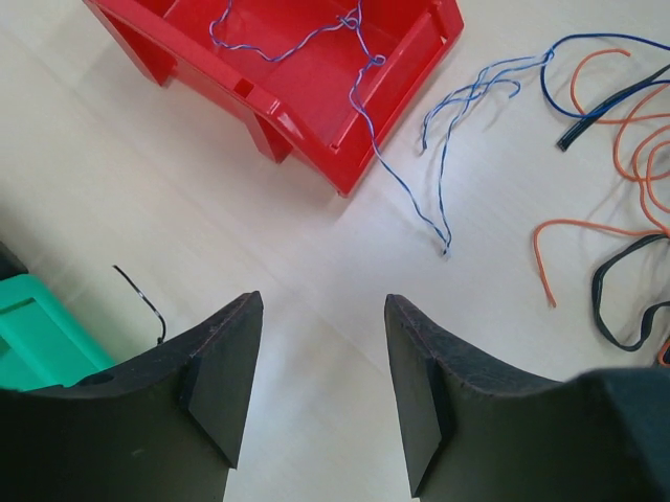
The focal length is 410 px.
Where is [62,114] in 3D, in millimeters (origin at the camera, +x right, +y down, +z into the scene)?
(-172, -89, 253)

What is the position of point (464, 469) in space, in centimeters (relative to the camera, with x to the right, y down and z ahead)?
(1.9, 3.2, 6.2)

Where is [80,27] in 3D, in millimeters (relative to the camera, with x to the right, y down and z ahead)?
(-166, -148, 261)

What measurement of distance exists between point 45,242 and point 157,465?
0.765 feet

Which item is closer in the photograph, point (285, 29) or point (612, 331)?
point (612, 331)

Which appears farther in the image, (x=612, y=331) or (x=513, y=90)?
(x=513, y=90)

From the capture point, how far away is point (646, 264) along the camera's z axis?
0.785 ft

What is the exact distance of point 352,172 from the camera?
0.697 ft

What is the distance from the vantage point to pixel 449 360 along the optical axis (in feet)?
0.275

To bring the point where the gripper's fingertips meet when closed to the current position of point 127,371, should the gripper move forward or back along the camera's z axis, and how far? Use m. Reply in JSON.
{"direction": "back", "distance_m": 0.070}

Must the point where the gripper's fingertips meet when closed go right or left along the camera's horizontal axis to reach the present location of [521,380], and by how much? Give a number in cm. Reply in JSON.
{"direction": "right", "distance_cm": 3.8}

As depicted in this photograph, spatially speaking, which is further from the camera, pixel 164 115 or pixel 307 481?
pixel 164 115

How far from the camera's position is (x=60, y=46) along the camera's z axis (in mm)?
259

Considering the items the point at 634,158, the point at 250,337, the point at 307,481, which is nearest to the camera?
the point at 250,337

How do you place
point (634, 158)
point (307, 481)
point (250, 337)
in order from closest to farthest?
point (250, 337) < point (307, 481) < point (634, 158)

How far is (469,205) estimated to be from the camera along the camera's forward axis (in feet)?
0.804

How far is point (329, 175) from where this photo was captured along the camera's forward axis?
202 millimetres

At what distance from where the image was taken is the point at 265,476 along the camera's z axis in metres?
0.225

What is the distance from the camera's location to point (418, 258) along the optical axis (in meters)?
0.241

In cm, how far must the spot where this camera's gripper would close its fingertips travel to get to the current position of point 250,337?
3.1

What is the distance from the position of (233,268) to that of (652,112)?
274 millimetres

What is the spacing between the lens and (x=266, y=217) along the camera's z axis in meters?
0.244

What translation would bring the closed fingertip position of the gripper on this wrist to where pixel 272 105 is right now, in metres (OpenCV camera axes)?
(-0.022, -0.080, 0.022)

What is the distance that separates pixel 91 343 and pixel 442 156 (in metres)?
0.219

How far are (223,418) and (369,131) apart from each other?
160 mm

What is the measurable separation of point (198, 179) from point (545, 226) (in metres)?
0.211

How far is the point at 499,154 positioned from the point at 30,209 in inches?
11.27
